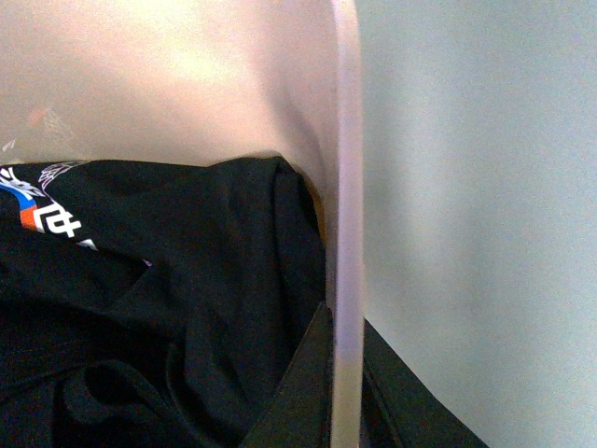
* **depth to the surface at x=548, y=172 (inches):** 10.2
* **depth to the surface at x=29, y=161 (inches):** 9.5
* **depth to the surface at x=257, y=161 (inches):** 7.6
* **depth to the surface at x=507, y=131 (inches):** 10.3
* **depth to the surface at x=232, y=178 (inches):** 7.7
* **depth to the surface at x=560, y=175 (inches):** 10.2
